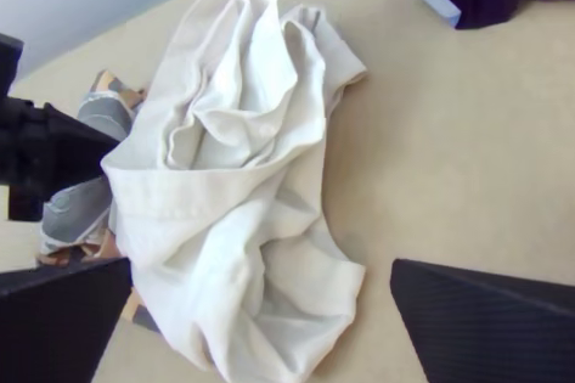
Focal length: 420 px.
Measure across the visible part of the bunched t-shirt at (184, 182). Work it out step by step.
True size ≈ 13.1 cm
Opposite edges: (110, 182), (322, 182)
Size in the image = 322 - 110 = 212 px
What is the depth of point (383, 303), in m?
0.233
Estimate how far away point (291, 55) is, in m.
0.243
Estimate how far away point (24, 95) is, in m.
0.602
